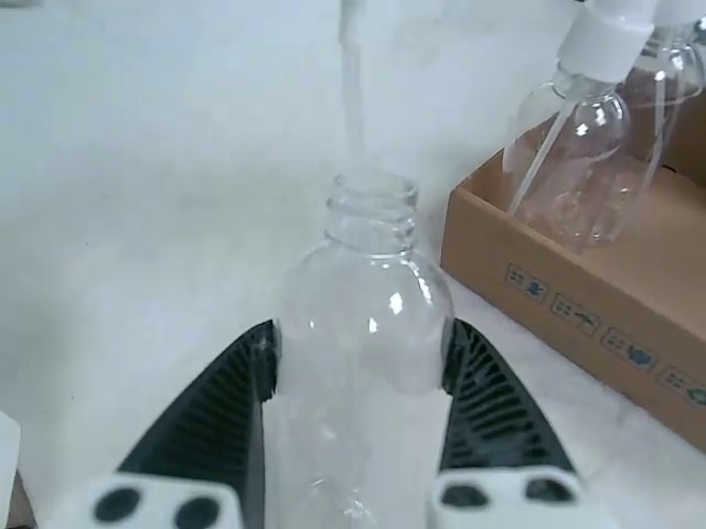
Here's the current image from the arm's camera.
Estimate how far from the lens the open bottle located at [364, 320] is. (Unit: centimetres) 14.3 centimetres
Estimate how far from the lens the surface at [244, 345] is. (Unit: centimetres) 12.3 centimetres
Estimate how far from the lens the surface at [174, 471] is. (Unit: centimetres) 8.1 centimetres
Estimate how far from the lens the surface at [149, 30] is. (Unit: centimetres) 43.4 centimetres
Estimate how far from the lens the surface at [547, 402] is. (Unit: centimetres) 20.7 centimetres
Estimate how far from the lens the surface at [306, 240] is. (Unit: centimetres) 26.9 centimetres
